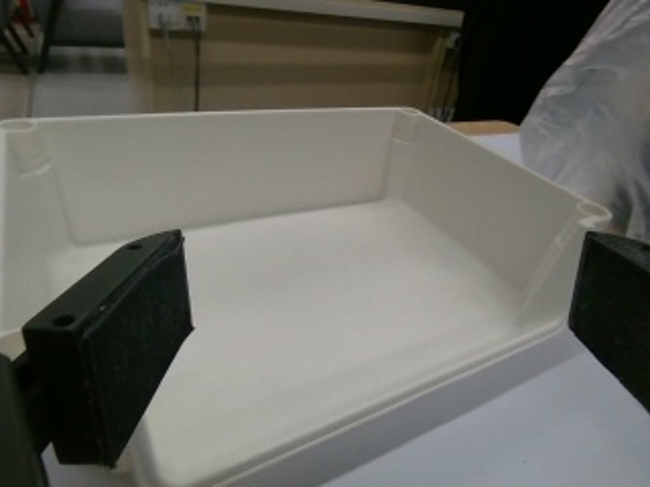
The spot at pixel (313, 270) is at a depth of 12 in.
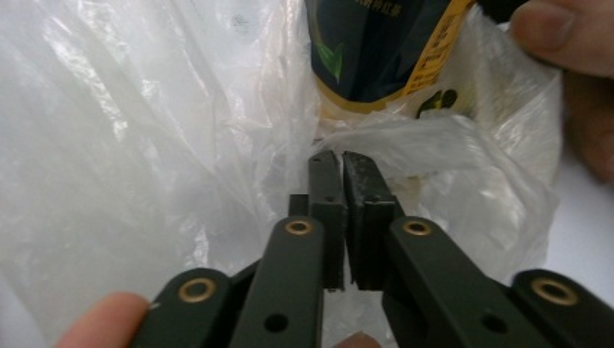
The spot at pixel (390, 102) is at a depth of 5 in.
